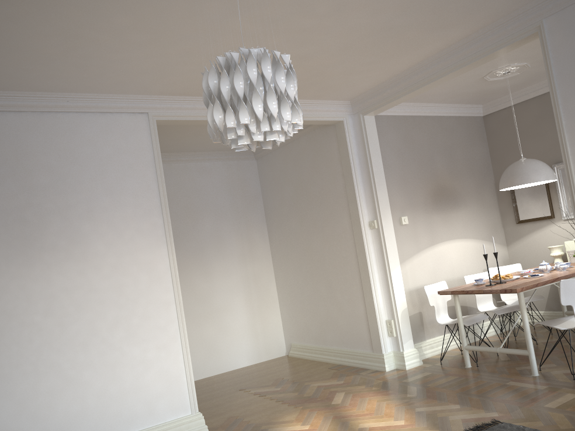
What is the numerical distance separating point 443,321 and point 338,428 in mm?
2004

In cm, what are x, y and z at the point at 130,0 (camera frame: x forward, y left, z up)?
(279, 84, 115)

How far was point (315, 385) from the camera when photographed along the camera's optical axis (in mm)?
5077

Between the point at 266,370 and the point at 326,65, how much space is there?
3668mm

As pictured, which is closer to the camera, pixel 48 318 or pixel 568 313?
pixel 48 318

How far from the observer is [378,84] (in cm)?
498

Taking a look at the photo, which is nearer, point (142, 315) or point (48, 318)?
point (48, 318)

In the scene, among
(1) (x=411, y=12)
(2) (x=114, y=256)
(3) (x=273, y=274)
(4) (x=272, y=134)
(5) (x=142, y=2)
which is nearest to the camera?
(4) (x=272, y=134)

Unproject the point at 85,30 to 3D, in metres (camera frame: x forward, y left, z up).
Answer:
(3.03, 1.17, 1.08)

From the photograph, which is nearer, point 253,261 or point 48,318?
point 48,318

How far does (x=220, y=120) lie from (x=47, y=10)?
1.58 metres

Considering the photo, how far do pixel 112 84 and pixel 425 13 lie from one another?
2315 mm

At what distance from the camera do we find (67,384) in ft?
12.2

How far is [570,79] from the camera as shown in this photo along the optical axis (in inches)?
140

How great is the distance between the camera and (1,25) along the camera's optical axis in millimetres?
2832

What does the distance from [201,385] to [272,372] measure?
2.70 feet

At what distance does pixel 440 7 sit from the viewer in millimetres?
3491

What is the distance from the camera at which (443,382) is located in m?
4.51

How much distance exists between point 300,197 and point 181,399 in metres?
2.91

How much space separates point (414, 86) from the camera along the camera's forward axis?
15.5 feet

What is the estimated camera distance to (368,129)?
17.6 feet

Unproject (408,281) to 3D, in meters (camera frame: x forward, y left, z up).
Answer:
(5.56, -1.31, -0.71)

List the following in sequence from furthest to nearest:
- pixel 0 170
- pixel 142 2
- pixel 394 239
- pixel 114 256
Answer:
pixel 394 239, pixel 114 256, pixel 0 170, pixel 142 2
